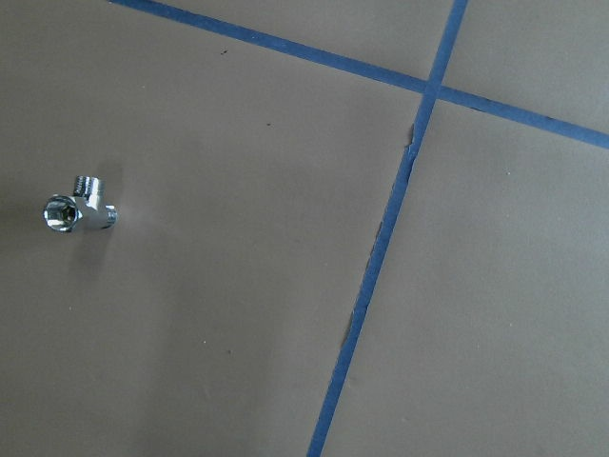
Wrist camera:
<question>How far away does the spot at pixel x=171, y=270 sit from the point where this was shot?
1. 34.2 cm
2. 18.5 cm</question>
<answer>1. 34.2 cm</answer>
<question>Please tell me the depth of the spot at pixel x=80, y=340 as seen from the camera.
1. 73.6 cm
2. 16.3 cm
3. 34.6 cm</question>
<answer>3. 34.6 cm</answer>
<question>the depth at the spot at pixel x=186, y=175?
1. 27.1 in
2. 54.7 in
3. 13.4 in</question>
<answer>3. 13.4 in</answer>
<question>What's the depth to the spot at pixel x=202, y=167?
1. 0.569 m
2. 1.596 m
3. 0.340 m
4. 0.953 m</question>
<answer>3. 0.340 m</answer>
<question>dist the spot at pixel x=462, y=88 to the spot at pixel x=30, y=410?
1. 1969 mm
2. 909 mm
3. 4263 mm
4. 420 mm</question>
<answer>4. 420 mm</answer>
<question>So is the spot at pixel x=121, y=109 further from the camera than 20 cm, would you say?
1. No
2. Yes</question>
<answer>2. Yes</answer>
